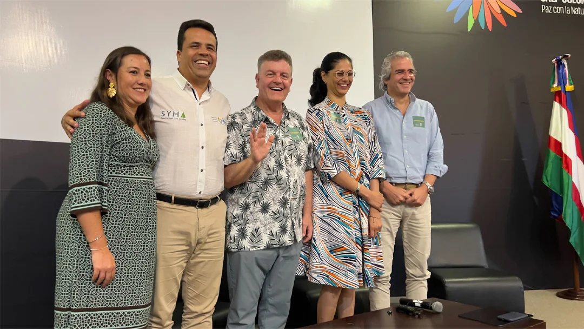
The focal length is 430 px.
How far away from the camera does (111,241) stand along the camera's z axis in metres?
1.82

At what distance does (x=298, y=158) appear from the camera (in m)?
2.39

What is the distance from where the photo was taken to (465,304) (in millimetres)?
2318

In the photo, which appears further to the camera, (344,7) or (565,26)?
(565,26)

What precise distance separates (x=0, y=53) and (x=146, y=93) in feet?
5.07

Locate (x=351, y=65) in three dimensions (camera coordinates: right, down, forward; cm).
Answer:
(37, -61, 267)

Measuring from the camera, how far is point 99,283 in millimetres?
1783

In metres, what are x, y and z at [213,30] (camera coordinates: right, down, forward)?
(-0.43, -0.74, 2.38)

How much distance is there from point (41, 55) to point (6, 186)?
2.94 ft

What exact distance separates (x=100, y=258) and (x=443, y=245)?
2.86 meters

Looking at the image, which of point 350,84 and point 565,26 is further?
point 565,26

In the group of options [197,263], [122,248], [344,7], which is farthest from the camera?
[344,7]

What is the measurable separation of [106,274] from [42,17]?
207 centimetres

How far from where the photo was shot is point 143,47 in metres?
3.17

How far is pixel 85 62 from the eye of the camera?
3025 millimetres

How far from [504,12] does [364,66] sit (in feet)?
5.53

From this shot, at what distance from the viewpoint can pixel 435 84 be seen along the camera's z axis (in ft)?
13.8

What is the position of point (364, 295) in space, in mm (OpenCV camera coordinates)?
(505, 913, 3041)

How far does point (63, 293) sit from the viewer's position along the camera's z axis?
5.76ft

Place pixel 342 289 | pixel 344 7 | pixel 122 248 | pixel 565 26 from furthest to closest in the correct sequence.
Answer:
pixel 565 26 → pixel 344 7 → pixel 342 289 → pixel 122 248

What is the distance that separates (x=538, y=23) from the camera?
4453 mm

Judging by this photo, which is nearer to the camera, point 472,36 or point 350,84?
point 350,84

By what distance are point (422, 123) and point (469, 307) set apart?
1269 millimetres
